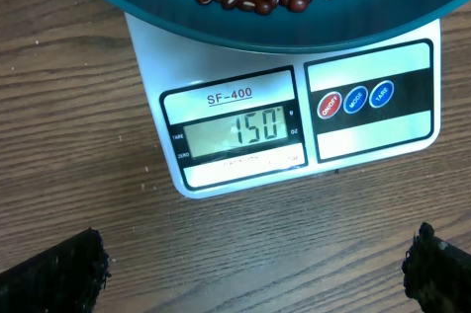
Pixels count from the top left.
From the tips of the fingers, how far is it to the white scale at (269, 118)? 87mm, roughly.
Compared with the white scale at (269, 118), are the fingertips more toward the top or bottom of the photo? The fingertips are closer to the bottom edge than the white scale at (269, 118).
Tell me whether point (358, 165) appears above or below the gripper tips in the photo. In the photo, point (358, 165) is above the gripper tips.
